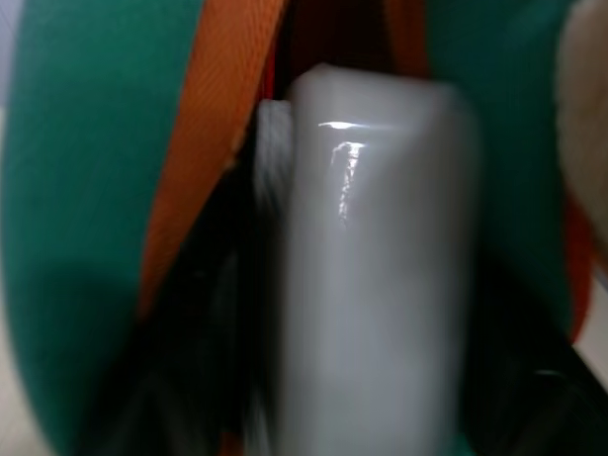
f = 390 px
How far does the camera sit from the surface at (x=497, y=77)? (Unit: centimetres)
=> 6.5
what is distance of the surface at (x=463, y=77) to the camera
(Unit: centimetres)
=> 6.9
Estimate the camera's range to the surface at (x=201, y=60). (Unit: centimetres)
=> 6.6
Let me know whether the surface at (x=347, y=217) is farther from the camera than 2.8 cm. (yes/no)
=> yes
